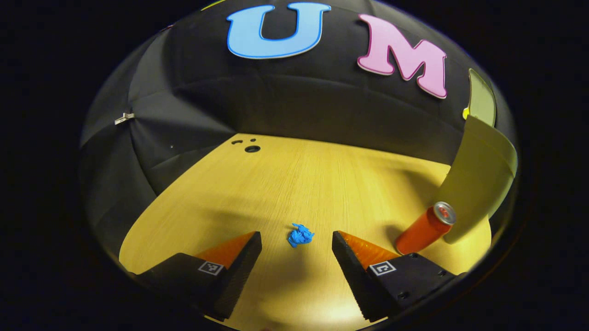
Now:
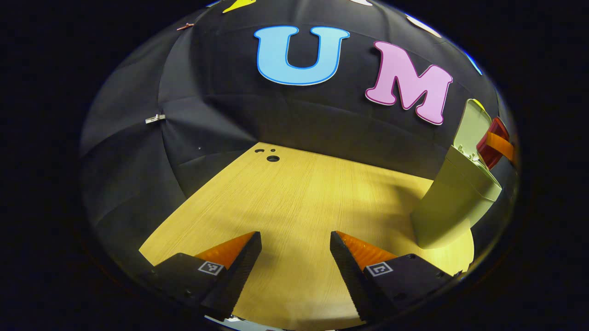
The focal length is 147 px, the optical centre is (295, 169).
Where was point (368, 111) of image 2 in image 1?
[363, 81]
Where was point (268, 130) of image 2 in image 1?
[247, 118]
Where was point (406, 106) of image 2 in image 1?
[406, 77]
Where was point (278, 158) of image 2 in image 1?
[258, 148]
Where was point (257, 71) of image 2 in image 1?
[228, 50]
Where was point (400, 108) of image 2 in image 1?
[400, 79]
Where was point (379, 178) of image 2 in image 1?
[384, 163]
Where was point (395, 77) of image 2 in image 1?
[389, 46]
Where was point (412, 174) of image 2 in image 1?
[420, 158]
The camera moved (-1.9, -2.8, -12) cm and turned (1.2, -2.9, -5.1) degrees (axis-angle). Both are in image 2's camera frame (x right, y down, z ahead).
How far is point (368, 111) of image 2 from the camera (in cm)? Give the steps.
Same point in image 1: (363, 81)
Lens distortion: too large to triangulate
Depth ~ 44.7 cm
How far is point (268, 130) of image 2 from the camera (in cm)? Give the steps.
Same point in image 1: (247, 118)
Lens distortion: too large to triangulate
Depth ~ 62.5 cm
